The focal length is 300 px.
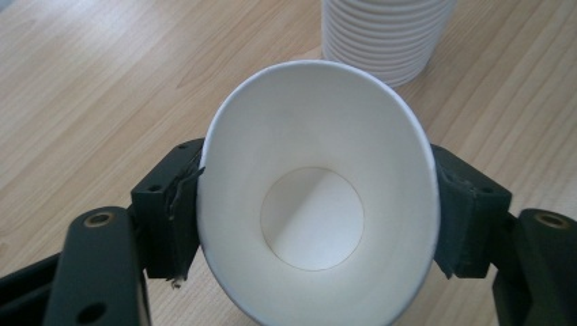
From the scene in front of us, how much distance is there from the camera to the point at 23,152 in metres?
0.214

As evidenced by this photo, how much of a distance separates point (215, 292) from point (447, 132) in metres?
0.164

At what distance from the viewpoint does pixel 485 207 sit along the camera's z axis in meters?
0.068

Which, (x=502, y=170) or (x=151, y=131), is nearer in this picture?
(x=502, y=170)

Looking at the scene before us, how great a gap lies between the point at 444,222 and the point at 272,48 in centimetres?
17.8

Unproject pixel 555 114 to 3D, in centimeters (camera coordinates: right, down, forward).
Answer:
(15.6, -2.8, 17.1)

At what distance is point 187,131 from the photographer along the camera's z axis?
0.202 m

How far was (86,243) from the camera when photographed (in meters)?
0.061

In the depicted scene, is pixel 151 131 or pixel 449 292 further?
pixel 151 131

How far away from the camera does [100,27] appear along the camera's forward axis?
9.78 inches

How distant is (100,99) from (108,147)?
0.141ft

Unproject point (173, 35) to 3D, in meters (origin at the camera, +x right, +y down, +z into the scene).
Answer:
(-0.091, -0.101, 0.233)

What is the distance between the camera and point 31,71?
24.1 cm

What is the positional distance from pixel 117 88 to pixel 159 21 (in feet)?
0.223

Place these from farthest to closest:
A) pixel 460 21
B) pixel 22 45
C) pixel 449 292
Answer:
pixel 22 45 > pixel 460 21 > pixel 449 292

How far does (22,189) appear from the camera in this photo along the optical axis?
0.669 feet

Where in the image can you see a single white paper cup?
(320,197)

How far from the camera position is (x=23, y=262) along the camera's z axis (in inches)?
7.28
